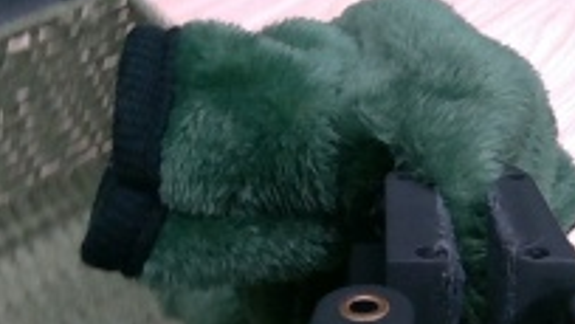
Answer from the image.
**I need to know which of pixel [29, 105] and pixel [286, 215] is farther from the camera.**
pixel [29, 105]

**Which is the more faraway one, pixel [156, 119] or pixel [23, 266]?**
pixel [23, 266]

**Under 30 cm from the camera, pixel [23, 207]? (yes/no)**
no

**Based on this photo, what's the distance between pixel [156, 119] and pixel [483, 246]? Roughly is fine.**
6 cm

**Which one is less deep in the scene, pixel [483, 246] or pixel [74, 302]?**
pixel [483, 246]

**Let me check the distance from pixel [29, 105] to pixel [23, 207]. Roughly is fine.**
7 cm

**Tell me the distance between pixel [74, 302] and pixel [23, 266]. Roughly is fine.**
4 cm

